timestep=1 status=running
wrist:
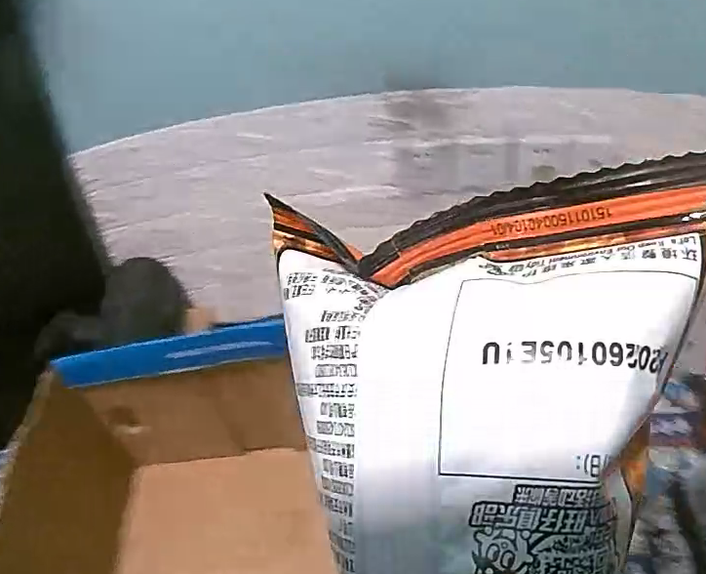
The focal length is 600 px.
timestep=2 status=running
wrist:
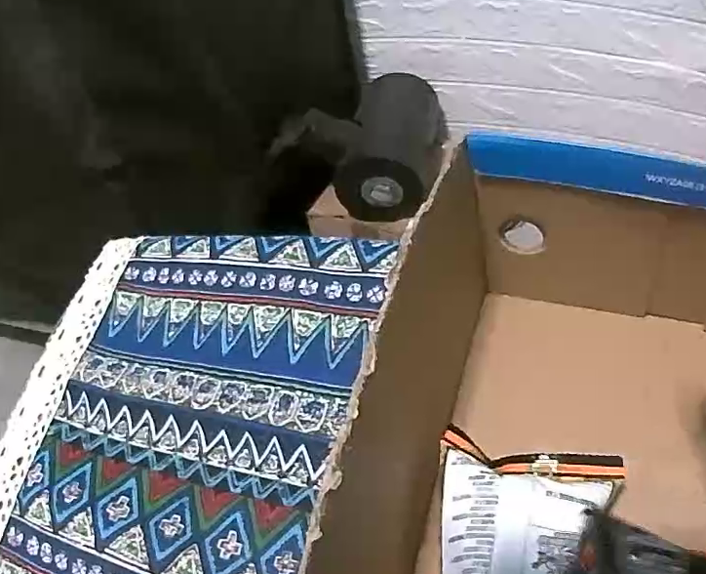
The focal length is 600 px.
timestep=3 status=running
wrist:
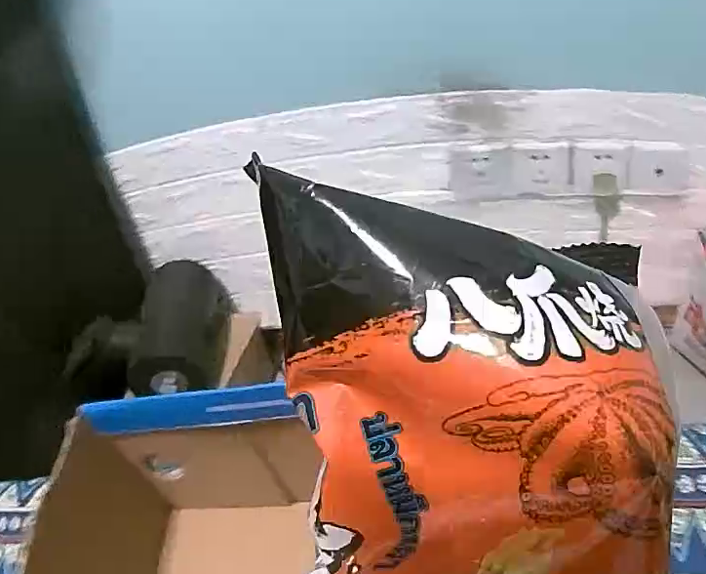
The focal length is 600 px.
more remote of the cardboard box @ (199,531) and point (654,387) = cardboard box @ (199,531)
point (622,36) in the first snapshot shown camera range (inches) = 29
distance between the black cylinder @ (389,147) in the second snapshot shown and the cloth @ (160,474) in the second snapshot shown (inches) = 22
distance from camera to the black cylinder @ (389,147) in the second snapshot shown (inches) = 30
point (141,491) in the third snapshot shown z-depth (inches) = 14
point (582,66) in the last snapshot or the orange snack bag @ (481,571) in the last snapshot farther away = point (582,66) in the last snapshot
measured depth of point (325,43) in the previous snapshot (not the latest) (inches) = 31
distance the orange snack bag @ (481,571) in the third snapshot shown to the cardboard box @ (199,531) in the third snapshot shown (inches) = 13
